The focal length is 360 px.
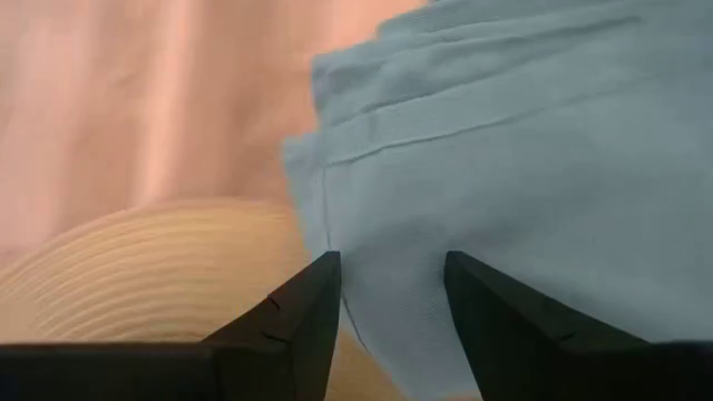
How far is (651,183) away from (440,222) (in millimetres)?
63

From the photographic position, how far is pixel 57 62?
0.621 ft

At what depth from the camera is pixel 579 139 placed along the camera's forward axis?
114 mm

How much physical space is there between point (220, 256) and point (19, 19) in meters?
0.19

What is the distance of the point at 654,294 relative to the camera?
10.4 centimetres

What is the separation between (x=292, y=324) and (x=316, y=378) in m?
0.02

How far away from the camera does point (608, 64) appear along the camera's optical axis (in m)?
0.12

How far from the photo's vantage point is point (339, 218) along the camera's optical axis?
127mm

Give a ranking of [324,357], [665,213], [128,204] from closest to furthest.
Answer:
1. [324,357]
2. [665,213]
3. [128,204]

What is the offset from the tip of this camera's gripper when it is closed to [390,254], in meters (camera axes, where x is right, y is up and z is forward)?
(0.000, 0.001, 0.012)

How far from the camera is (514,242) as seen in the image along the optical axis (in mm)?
114

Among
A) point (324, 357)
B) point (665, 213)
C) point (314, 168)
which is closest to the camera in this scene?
point (324, 357)

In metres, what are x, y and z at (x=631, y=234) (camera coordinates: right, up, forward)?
(0.082, -0.009, 0.107)

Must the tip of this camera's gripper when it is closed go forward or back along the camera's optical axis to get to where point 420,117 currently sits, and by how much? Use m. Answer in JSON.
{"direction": "forward", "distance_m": 0.021}

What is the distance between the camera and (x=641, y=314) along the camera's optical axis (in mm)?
105

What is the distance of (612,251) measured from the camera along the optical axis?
0.355 feet

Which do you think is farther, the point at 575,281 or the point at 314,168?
the point at 314,168

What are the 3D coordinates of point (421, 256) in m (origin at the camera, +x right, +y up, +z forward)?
(0.021, -0.018, 0.119)

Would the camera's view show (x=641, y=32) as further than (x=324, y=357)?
Yes

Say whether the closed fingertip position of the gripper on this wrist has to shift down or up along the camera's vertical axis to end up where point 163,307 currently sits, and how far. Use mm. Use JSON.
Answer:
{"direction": "down", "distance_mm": 24}

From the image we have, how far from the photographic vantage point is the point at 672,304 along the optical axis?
10.3 cm

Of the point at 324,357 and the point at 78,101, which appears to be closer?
the point at 324,357

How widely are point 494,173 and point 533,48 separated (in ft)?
0.15

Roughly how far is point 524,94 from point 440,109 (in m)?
0.03

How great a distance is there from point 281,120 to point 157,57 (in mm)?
77

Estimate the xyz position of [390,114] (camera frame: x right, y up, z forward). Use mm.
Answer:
(12, 33, 134)

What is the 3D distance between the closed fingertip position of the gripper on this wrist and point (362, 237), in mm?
18
